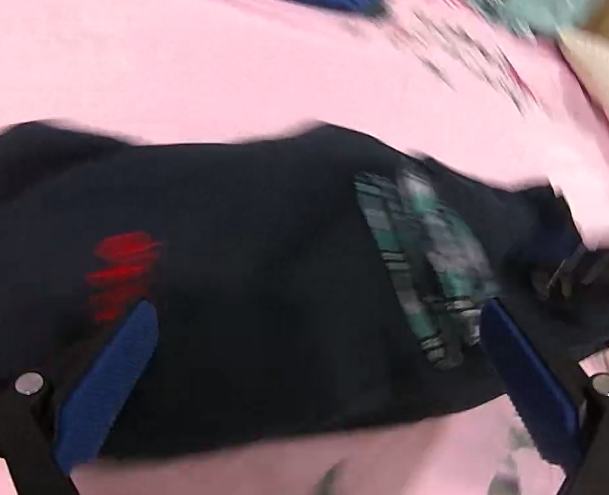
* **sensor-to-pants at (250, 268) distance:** 17.1 centimetres
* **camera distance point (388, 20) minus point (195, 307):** 30.5 centimetres
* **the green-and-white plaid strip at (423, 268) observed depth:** 19.4 centimetres
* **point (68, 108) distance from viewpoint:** 21.6 centimetres
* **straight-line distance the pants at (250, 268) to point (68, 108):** 16.4 centimetres
